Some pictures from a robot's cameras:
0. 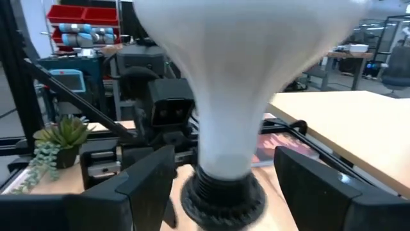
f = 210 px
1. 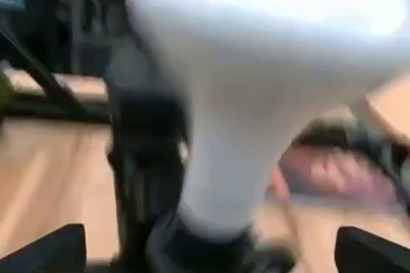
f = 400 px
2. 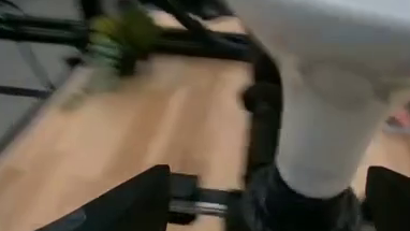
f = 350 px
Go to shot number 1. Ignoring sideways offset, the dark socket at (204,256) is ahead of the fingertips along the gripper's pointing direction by 2.8in.
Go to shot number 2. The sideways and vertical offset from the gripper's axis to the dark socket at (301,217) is 0.7in right and 1.7in down.
